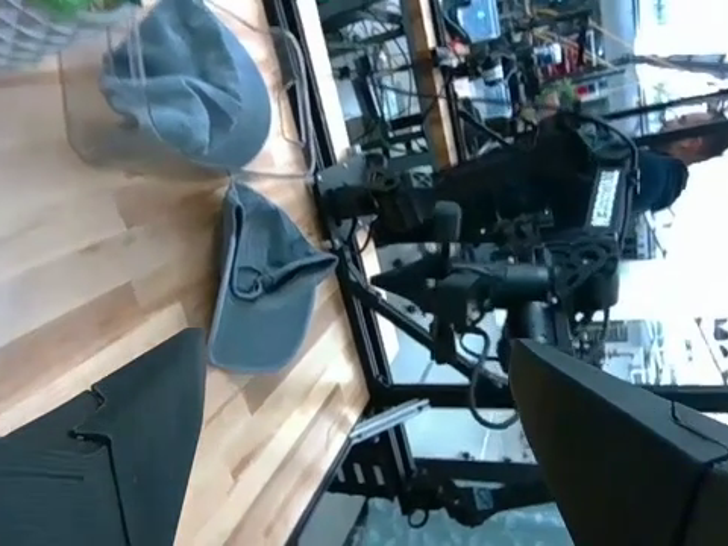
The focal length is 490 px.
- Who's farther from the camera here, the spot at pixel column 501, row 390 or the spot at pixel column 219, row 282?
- the spot at pixel column 501, row 390
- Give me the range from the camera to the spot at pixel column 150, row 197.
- about 49.8 cm
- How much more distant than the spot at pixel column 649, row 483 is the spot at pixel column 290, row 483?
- about 60.7 cm
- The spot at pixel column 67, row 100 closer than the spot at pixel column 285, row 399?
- yes
